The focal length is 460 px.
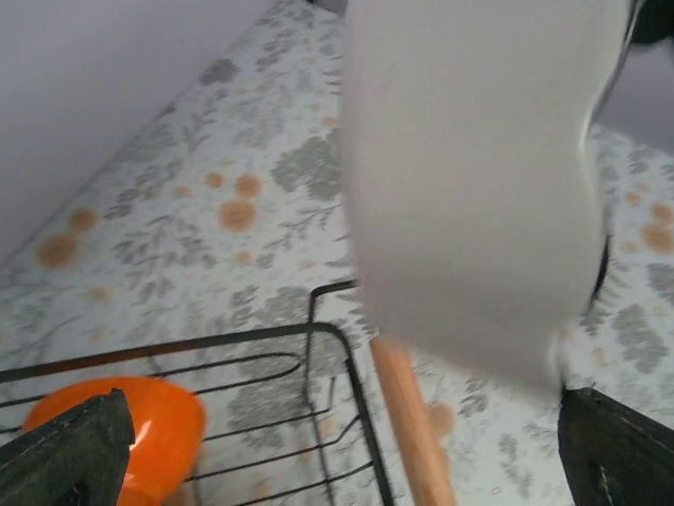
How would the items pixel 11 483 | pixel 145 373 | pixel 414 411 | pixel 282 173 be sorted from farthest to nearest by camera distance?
pixel 282 173 → pixel 145 373 → pixel 414 411 → pixel 11 483

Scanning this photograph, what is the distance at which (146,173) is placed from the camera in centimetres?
50.5

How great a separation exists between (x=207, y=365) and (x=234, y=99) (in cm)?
33.5

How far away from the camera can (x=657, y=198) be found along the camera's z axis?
1.806ft

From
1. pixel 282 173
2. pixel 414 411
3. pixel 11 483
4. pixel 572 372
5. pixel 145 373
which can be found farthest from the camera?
pixel 282 173

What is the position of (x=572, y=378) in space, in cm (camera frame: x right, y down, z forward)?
(22.4, 12.0, 43.5)

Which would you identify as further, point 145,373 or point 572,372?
point 572,372

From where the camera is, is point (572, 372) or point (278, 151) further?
point (278, 151)

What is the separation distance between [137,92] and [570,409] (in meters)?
0.521

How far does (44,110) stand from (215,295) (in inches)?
8.84

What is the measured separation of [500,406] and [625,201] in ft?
1.010

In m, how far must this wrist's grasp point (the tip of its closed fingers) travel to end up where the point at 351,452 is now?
0.323

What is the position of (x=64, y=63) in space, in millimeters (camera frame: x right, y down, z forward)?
(-240, -166, 394)

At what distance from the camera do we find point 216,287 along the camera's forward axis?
1.474 ft

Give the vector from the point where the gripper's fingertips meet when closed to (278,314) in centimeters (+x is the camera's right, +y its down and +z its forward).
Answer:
(-5.8, 2.5, 34.6)

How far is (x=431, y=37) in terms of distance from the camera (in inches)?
3.27

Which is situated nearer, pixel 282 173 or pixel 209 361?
pixel 209 361

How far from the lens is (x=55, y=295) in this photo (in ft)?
1.413

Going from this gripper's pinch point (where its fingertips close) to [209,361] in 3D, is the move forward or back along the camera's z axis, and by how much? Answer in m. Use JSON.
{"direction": "forward", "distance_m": 0.320}

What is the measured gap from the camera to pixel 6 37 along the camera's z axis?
0.338 metres

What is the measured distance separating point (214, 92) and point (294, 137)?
0.407ft

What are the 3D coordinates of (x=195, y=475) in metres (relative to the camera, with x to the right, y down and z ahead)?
(-0.116, 0.182, 0.369)

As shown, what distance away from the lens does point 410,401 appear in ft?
0.730

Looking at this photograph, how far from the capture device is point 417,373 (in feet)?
1.394

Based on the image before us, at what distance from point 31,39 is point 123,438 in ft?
1.282

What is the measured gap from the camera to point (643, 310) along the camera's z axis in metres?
0.477

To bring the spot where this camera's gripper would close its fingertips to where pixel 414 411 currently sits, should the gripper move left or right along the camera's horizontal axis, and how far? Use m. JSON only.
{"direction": "right", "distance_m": 0.036}
